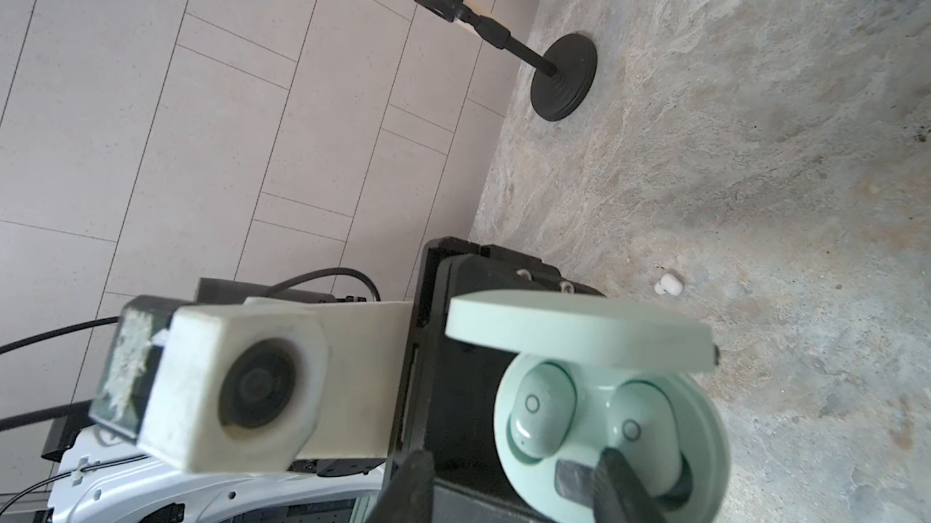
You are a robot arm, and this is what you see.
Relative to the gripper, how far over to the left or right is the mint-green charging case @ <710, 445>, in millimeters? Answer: 39 millimeters to the right
